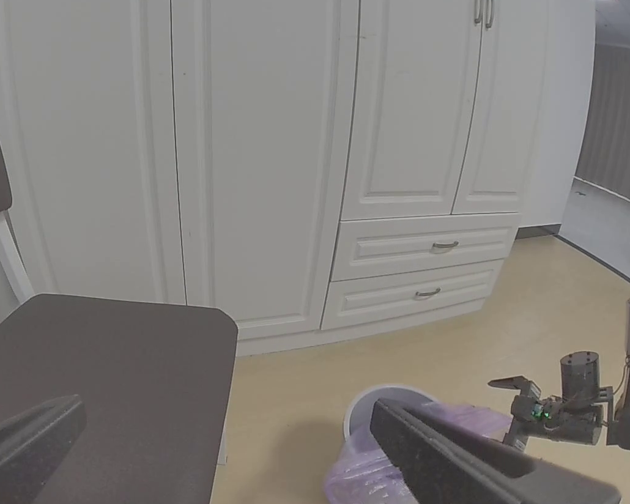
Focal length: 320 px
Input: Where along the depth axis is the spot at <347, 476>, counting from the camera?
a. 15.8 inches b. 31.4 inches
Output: a
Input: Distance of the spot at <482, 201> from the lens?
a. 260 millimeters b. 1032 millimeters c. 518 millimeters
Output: b
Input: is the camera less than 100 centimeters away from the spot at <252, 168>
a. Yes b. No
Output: a
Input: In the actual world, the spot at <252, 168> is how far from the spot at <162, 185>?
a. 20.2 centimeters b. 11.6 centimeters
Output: a
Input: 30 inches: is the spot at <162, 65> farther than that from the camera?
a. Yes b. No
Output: b
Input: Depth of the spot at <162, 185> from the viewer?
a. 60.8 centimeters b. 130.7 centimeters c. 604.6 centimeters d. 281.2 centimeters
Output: a
